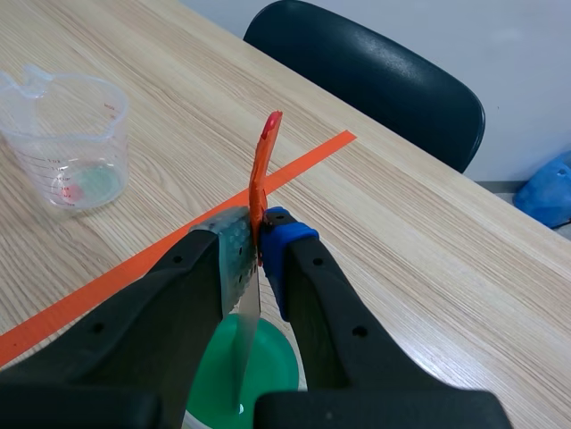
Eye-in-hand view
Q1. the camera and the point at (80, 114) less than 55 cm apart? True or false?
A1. true

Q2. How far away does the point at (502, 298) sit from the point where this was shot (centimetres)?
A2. 34.2

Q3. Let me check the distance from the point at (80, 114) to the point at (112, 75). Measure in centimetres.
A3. 17.4

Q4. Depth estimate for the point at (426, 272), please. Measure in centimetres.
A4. 34.4

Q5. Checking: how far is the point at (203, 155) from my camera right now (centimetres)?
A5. 39.0

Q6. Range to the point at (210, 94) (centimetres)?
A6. 47.4

